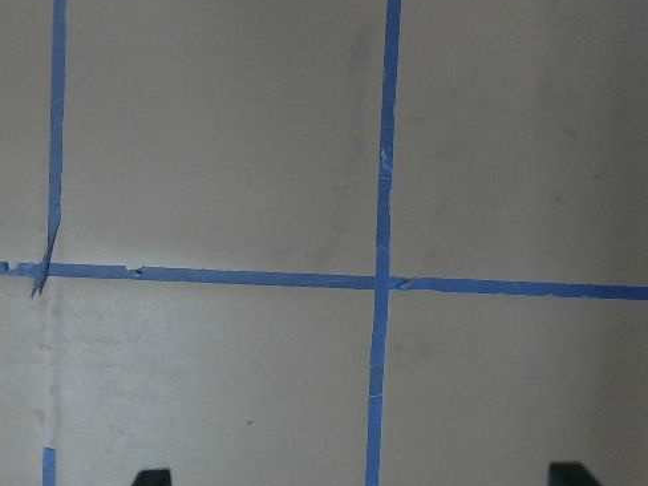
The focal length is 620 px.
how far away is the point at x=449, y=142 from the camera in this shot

446 mm

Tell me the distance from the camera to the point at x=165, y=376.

455 mm

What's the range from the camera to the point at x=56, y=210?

448 mm

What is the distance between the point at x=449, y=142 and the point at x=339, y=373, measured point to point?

186 mm

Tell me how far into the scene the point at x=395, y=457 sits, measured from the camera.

458 mm

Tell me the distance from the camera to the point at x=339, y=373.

455 mm

